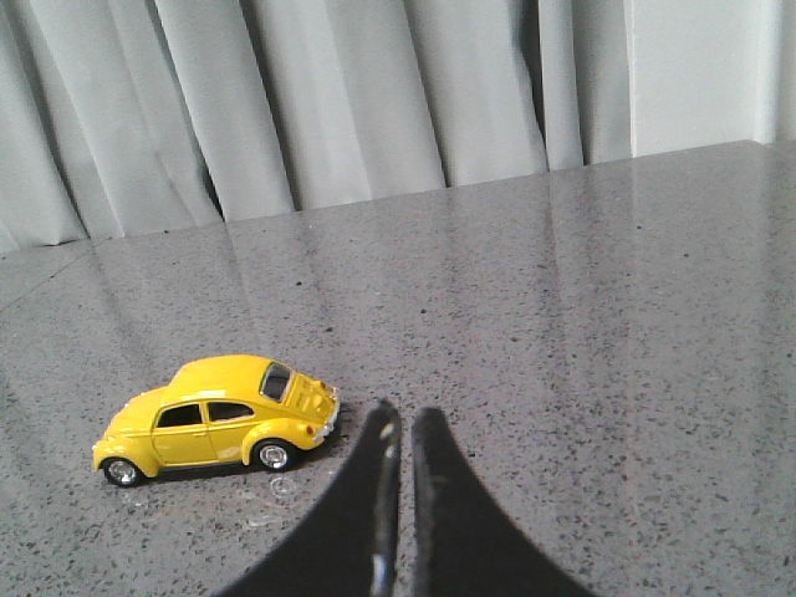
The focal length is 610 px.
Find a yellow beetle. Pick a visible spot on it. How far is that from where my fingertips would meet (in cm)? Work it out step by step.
Where the fingertips would meet: at (406, 450), depth ≈ 11.7 cm
Yellow beetle: at (244, 409), depth ≈ 25.8 cm
Forward = object depth − fingertip depth = 25.8 − 11.7 = 14.1 cm
Right of the fingertips ≈ -6.7 cm
Down from the fingertips ≈ 2.1 cm
Distance = √(forward² + right² + down²) = √(14.1² + (-6.7)² + 2.1²) = 15.8 cm
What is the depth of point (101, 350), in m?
0.413
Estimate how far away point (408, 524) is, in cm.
10.2
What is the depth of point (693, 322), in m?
0.315
